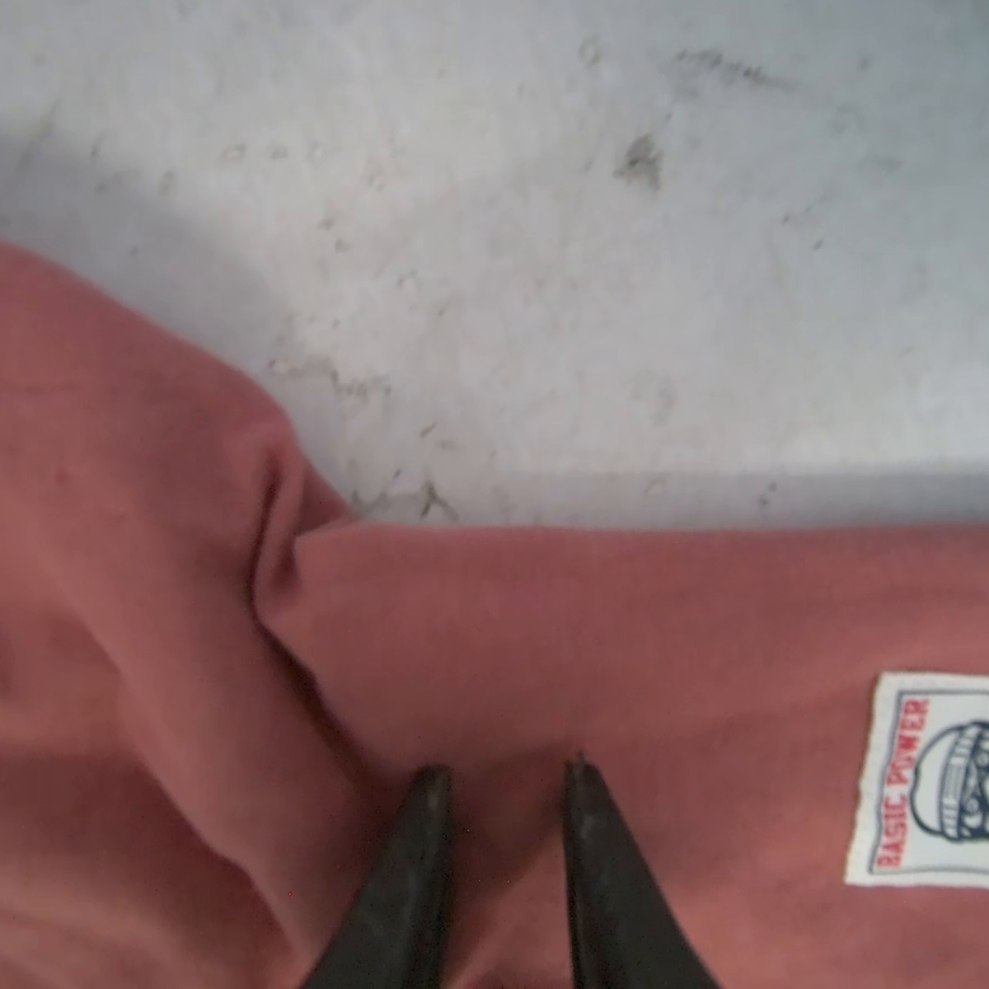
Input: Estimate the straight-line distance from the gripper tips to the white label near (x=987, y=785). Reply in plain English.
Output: 8.3 cm.
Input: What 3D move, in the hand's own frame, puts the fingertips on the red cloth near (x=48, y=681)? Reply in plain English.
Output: Shift 7.2 cm left, 2.3 cm up and 0.2 cm forward.
